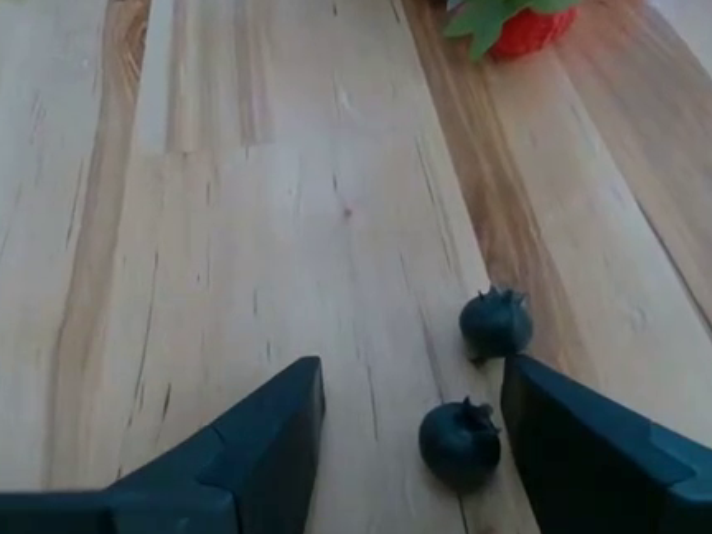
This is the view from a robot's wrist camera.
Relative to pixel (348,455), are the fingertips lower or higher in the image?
In the image, the fingertips appear higher than pixel (348,455).

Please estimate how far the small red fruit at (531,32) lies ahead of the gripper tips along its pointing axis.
I'd say 0.078 m.

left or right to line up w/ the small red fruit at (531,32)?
Right, as far as I can tell.

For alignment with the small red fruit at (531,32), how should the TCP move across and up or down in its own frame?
It's 0.039 m right and 0.072 m up in the gripper's frame.

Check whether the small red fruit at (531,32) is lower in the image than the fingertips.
No.

